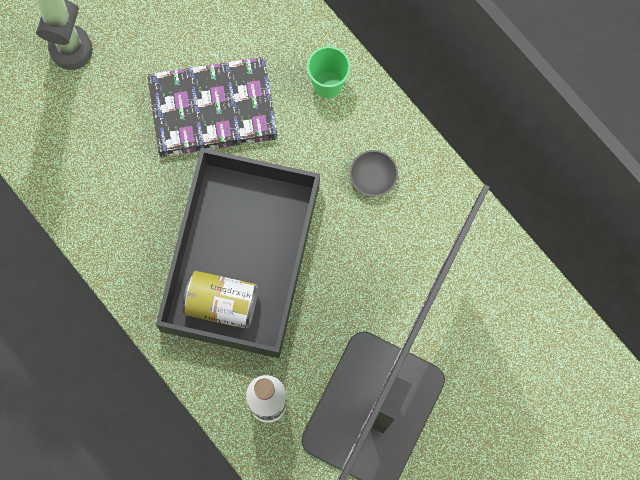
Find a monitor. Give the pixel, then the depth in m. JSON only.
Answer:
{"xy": [363, 388], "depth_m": 2.085}

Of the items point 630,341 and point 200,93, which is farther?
point 630,341

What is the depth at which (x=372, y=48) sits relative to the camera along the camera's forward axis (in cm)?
271.8

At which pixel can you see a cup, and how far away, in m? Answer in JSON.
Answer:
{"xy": [328, 71], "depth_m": 2.209}

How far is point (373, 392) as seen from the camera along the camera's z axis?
2.084 meters

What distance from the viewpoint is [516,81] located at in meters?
2.159

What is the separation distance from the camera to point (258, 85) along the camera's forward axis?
2172 mm

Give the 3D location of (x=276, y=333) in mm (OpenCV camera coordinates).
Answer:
(-71, 153, 2110)

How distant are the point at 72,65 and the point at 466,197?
70.4cm

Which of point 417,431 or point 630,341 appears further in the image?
point 630,341

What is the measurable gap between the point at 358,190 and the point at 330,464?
1.484 feet

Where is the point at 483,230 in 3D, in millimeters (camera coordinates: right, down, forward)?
(274, -16, 2156)

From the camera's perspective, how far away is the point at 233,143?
7.114 ft

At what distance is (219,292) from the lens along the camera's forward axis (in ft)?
6.722

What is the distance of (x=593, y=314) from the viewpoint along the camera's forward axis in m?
2.127

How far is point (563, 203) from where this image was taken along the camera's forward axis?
236.6 centimetres

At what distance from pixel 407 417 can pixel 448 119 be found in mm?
760

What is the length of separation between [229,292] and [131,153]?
1.037 feet
